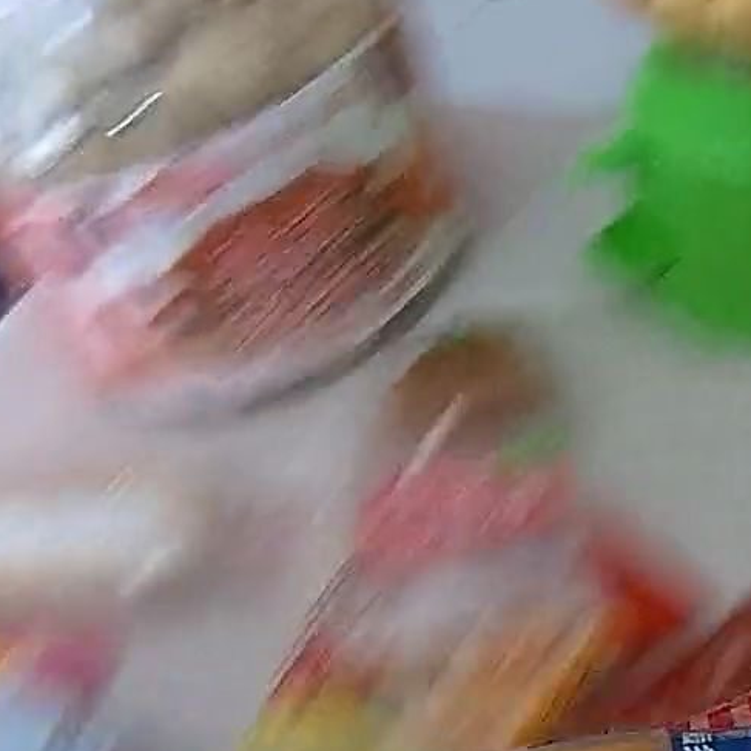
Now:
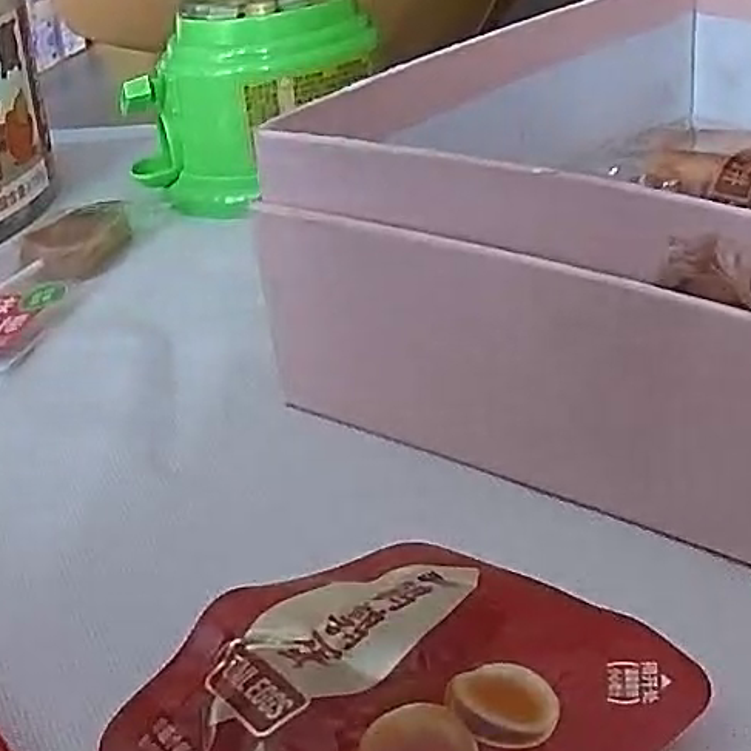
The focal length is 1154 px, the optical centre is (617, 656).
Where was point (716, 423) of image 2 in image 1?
out of view
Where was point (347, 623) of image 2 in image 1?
out of view
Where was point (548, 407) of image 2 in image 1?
out of view
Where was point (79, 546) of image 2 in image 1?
out of view
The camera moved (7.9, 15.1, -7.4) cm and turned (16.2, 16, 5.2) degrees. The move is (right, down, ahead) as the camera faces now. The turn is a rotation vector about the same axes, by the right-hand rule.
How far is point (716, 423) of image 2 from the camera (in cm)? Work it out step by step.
Same point in image 1: out of view, so can't triangulate
Depth by eye ~ 19.5 cm
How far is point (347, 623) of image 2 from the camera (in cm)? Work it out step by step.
Same point in image 1: out of view, so can't triangulate
Depth by eye ~ 18.2 cm
